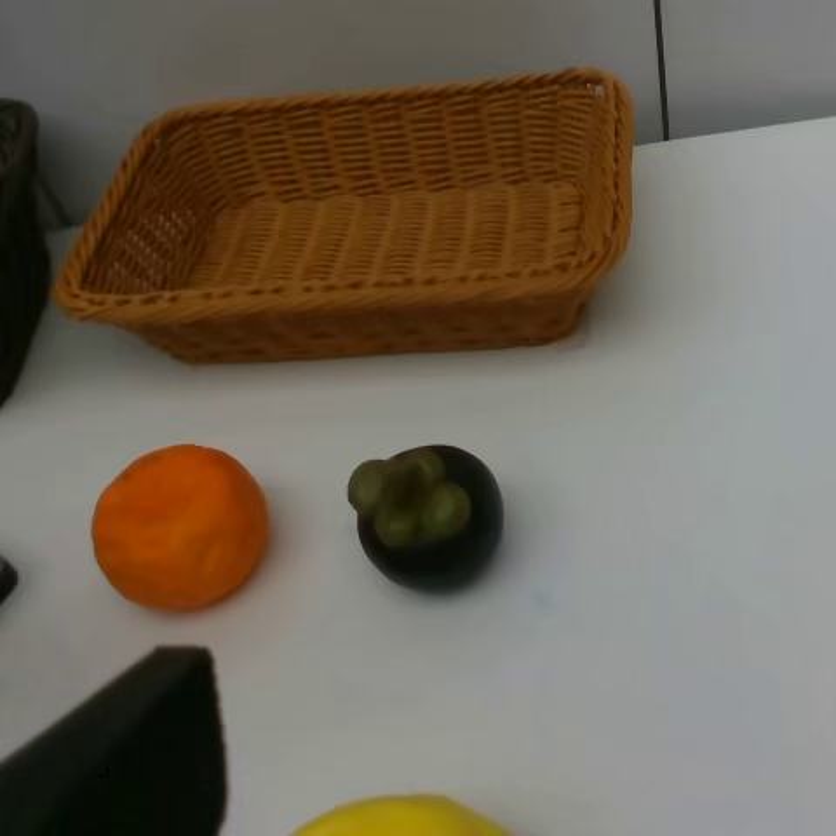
After a horizontal flip of this photo, the gripper would be on which side of the mangosteen: right or left?

Left.

Which side of the gripper, from the camera's view, would a correct description put the mangosteen on, right or left?

Left.

